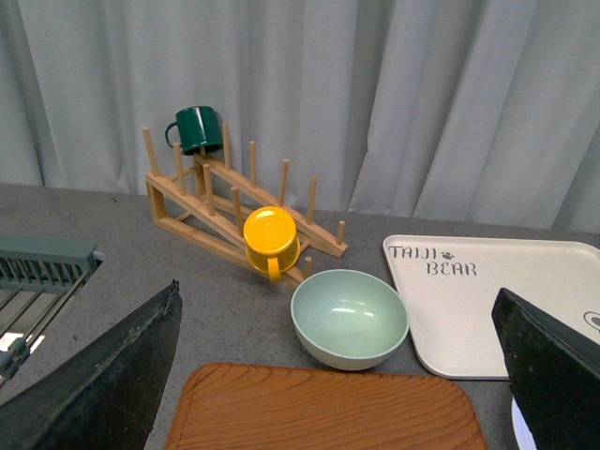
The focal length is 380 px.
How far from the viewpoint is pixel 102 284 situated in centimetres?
52.0

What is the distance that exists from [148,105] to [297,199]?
0.31 m

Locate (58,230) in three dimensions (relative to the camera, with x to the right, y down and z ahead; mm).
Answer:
(-404, -1, 622)

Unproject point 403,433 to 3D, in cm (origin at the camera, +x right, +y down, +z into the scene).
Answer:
(10.0, 19.5, 35.7)

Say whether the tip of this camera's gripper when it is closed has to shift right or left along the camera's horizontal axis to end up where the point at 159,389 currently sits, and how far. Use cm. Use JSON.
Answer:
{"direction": "left", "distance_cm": 4.3}

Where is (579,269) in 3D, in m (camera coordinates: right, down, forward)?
(0.470, 0.065, 0.621)

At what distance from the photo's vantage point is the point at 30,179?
72.9cm

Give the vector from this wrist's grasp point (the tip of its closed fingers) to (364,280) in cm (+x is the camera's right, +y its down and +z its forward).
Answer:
(7.3, 4.6, 37.9)

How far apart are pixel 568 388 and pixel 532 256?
668mm

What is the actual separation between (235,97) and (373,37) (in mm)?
237

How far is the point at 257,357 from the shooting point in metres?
0.43

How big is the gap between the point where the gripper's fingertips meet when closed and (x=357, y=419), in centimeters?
31.6

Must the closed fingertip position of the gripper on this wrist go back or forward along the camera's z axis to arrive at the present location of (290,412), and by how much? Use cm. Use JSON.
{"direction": "forward", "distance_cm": 26.5}

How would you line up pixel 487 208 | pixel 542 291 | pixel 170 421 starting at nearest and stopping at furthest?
pixel 170 421 < pixel 542 291 < pixel 487 208

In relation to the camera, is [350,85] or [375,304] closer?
[375,304]

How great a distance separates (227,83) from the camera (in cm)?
61.3

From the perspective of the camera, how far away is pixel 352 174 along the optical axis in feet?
2.26

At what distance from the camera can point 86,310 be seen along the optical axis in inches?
18.85

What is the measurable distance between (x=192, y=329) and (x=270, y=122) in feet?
1.20

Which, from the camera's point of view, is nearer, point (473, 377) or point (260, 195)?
point (473, 377)

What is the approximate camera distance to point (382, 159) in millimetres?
648

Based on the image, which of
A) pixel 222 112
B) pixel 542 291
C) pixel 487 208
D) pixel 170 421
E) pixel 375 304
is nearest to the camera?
pixel 170 421

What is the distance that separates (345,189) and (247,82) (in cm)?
25.6

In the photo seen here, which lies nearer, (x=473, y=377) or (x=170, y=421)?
(x=170, y=421)

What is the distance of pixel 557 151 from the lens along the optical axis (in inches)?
24.99

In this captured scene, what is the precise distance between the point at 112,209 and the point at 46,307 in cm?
20.6

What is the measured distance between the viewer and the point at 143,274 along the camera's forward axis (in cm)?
54.2
